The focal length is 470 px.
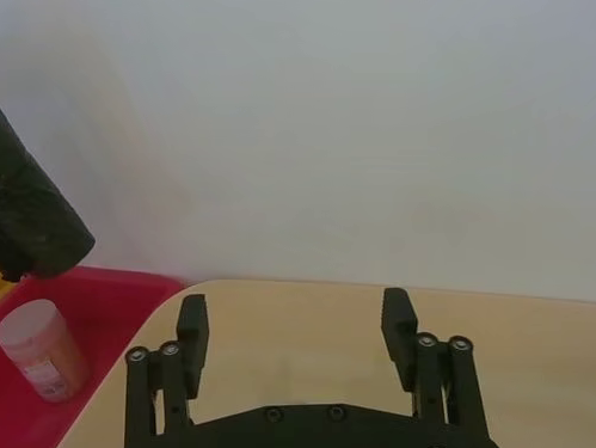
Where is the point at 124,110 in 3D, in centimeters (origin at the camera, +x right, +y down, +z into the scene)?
(-12.7, -8.4, 33.6)

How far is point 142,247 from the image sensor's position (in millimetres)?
421

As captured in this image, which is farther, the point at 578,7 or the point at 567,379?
the point at 567,379

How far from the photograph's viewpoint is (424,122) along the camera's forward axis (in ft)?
0.889

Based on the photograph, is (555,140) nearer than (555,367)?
Yes

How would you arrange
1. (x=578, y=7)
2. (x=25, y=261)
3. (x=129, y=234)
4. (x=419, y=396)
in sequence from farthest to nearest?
(x=129, y=234) > (x=25, y=261) > (x=578, y=7) > (x=419, y=396)

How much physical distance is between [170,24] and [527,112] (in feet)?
0.709

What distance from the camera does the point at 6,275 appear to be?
25.8cm

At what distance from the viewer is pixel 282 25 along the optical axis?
0.871ft

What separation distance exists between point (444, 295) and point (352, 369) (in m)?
0.105

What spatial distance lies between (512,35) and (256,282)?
251 mm

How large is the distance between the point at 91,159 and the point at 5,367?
0.219 metres

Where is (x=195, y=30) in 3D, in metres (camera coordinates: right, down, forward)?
(-0.064, -0.121, 0.284)

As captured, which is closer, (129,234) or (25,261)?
(25,261)

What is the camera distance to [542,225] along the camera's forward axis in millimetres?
282

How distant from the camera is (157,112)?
0.329 meters

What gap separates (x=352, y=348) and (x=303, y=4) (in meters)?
0.258

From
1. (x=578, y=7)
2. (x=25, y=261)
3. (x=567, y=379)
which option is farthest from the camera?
(x=567, y=379)

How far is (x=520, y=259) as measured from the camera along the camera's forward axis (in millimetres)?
301

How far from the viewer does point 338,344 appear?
1.265 feet

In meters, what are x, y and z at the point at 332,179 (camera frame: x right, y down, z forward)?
(0.023, -0.030, 0.315)

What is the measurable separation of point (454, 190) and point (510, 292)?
88 mm

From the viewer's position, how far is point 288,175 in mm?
324
